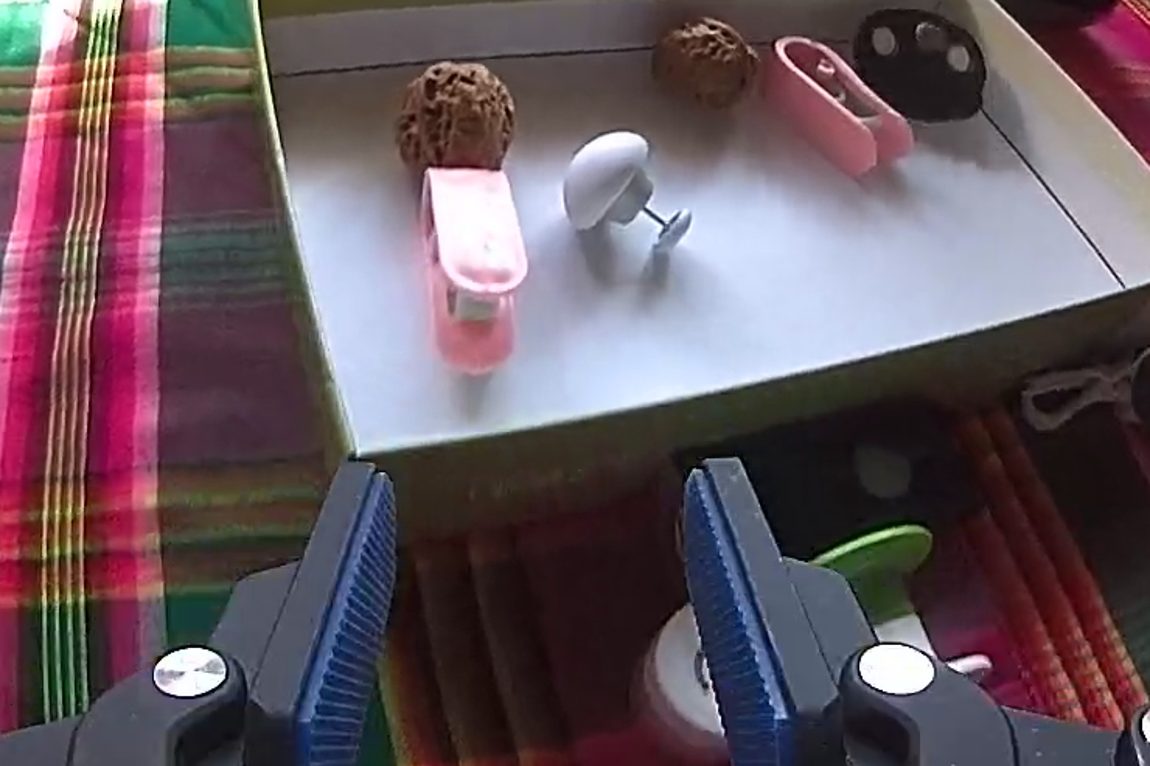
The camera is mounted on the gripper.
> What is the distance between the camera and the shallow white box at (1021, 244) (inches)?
I'd estimate 10.3 inches.
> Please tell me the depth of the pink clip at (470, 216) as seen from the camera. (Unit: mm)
The camera is 198 millimeters from the pink clip at (470, 216).
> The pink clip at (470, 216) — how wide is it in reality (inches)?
It measures about 0.7 inches.
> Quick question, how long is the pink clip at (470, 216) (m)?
around 0.044 meters
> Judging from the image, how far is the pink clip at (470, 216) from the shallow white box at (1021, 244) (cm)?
Best guess: 17.2 centimeters.
